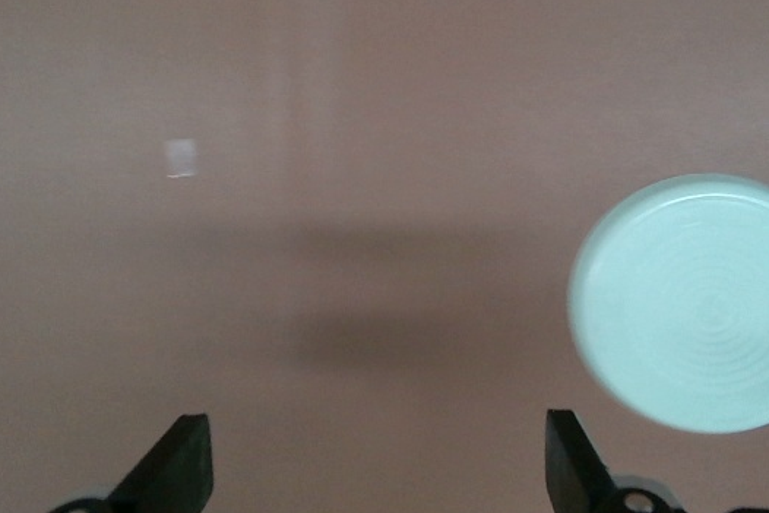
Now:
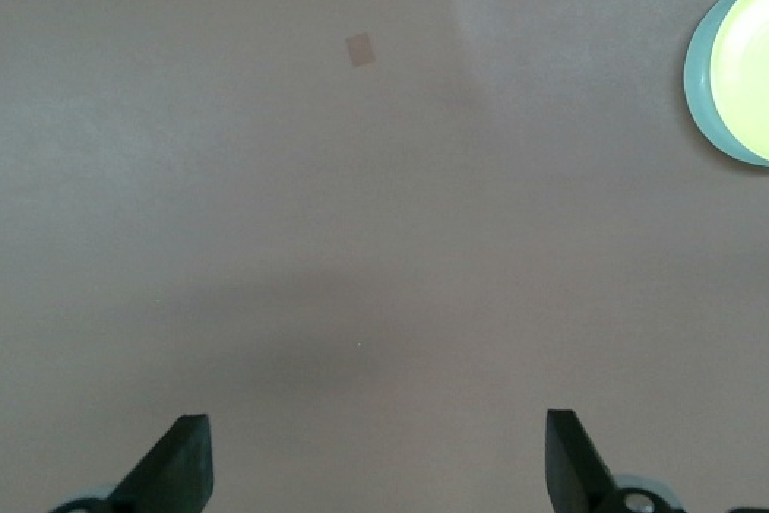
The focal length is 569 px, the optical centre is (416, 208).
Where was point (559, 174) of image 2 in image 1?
[380, 367]
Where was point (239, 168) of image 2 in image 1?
[23, 264]
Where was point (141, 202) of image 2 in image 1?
out of view
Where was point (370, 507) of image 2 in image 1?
out of view
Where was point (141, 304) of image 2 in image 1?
out of view
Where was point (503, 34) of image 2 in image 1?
[342, 175]
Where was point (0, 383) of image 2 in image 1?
out of view
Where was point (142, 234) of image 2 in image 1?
out of view
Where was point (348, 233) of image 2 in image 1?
[125, 371]
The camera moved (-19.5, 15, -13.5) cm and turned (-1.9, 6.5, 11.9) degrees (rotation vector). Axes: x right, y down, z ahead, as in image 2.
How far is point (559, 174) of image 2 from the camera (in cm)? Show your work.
Same point in image 1: (380, 367)
Lens distortion: small
With the camera's turn undone = (380, 367) rotated by (1.9, -6.5, -11.9) degrees = (347, 359)
Disparity in x = 347 - 559 = -212 px
Pixels from centre = 347 - 416 = -69 px
Depth = (focal length * move right - pixels from centre * move ahead) / disparity = (569 * (-19.5) - (-69) * (-13.5)) / (-212) = (-11095.5 - 931.5) / (-212) = -12027 / (-212) = 56.7 cm
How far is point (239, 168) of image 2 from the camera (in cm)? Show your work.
Same point in image 1: (23, 264)
Lens distortion: small
With the camera's turn undone = (23, 264) rotated by (1.9, -6.5, -11.9) degrees = (-57, 343)
Disparity in x = -57 - 239 = -296 px
Pixels from centre = -57 - 416 = -473 px
Depth = (focal length * move right - pixels from centre * move ahead) / disparity = (569 * (-19.5) - (-473) * (-13.5)) / (-296) = (-11095.5 - 6385.5) / (-296) = -17481 / (-296) = 59.1 cm
